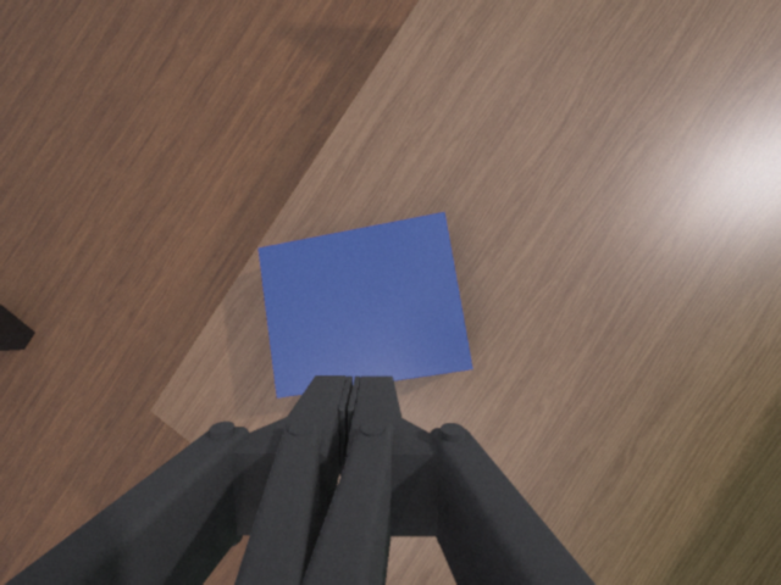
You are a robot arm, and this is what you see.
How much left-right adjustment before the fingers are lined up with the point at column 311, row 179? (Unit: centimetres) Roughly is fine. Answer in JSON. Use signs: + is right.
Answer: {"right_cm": -9}
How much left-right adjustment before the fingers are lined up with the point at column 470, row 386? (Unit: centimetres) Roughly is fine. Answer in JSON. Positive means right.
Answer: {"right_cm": 10}
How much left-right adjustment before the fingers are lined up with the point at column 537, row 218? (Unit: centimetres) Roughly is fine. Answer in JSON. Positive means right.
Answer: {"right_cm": 18}
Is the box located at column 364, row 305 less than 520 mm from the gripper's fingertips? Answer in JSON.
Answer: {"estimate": true}
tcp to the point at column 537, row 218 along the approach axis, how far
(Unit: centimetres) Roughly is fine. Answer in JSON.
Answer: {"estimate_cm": 38}
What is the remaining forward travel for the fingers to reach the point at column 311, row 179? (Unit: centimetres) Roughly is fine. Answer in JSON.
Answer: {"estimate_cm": 43}
